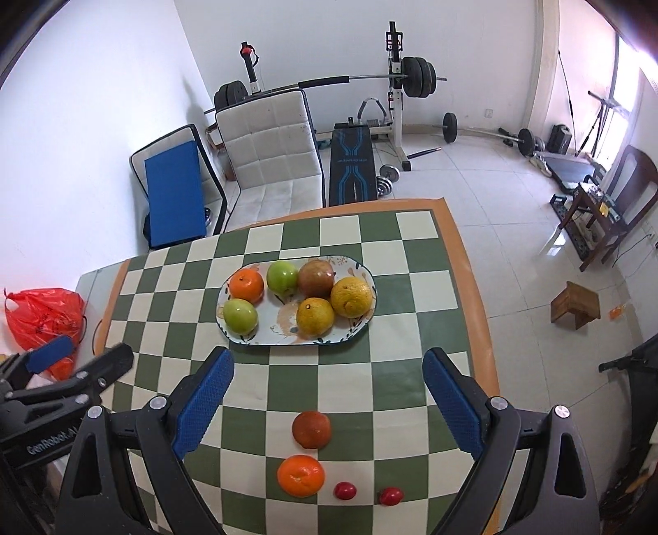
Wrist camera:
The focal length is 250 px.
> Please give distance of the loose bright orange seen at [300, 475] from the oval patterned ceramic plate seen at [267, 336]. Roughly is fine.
The 3D distance between the loose bright orange seen at [300, 475] and the oval patterned ceramic plate seen at [267, 336] comes to 22 centimeters.
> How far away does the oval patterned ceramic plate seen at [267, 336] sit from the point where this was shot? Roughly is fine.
Relative to the camera, the oval patterned ceramic plate seen at [267, 336] sits at a depth of 40 centimeters.
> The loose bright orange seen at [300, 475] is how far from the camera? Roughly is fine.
Seen from the camera, the loose bright orange seen at [300, 475] lies at a depth of 25 centimeters.
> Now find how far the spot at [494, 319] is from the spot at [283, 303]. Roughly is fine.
As the crow flies, the spot at [283, 303] to the spot at [494, 319] is 110 centimeters.
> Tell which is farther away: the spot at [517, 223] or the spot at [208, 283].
Comparing the spot at [517, 223] with the spot at [208, 283], the object at greater depth is the spot at [517, 223].
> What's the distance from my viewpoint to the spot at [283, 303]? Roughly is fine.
In camera coordinates, the spot at [283, 303] has a depth of 43 centimeters.
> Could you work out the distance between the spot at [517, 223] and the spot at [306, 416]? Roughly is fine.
The Euclidean distance from the spot at [517, 223] to the spot at [306, 416] measures 173 centimeters.
